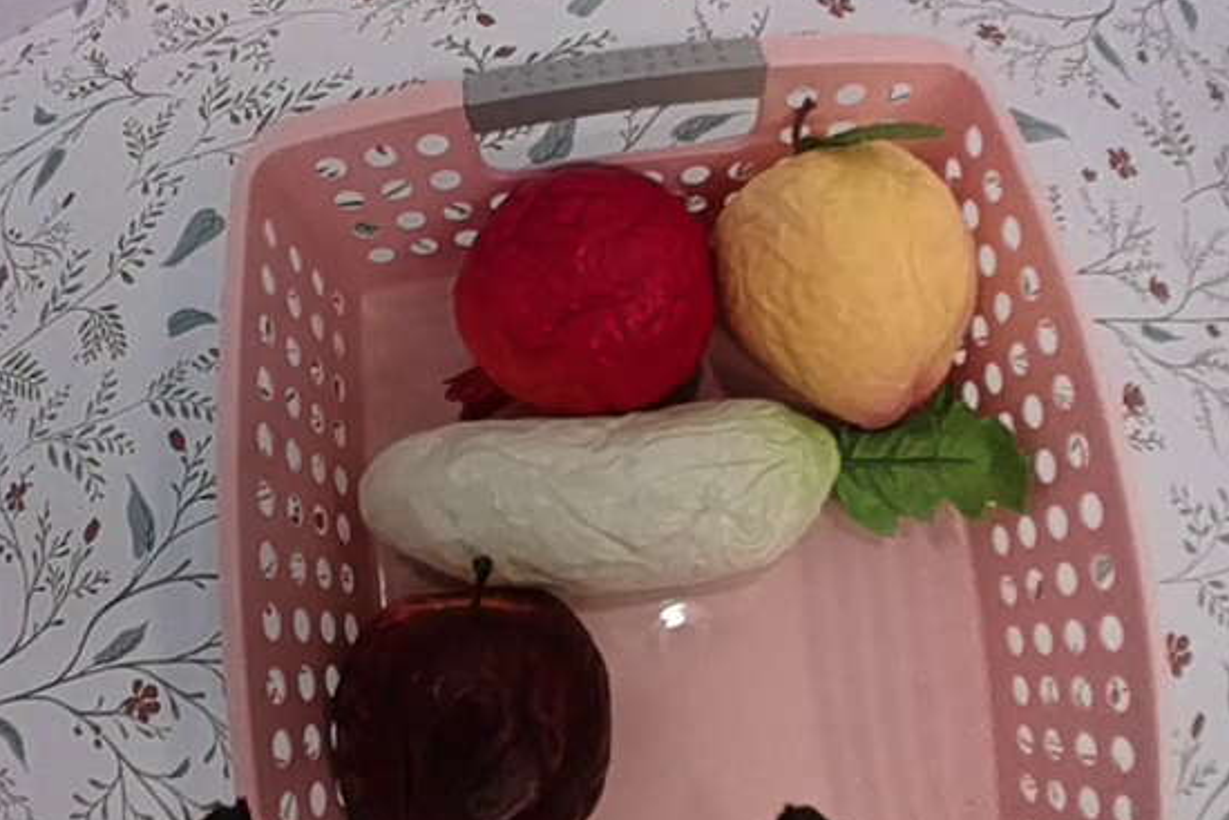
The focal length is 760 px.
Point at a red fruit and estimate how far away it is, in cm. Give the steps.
Location: (584, 284)
Edges: (456, 290), (713, 290)
Apparent span = 713 - 456 = 257 px
True span ~ 6.7 cm
Depth = focal length * true span / apparent span = 760 * 6.7 / 257 = 19.8 cm
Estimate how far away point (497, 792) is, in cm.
15.9
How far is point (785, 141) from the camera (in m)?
0.20
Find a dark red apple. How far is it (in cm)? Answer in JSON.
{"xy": [474, 695], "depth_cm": 16.3}
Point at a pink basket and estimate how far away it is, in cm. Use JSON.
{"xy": [946, 684], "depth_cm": 20.2}
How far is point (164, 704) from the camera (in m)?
0.24
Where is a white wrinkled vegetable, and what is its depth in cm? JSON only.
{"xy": [691, 494], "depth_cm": 18.2}
